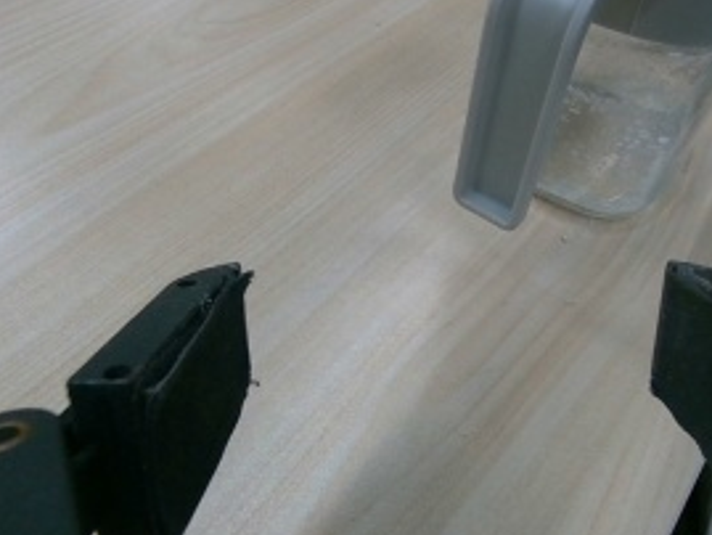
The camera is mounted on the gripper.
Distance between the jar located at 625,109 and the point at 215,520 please 15.2 cm
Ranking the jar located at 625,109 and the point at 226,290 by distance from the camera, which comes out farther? the jar located at 625,109
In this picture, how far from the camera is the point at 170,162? 21.1 cm
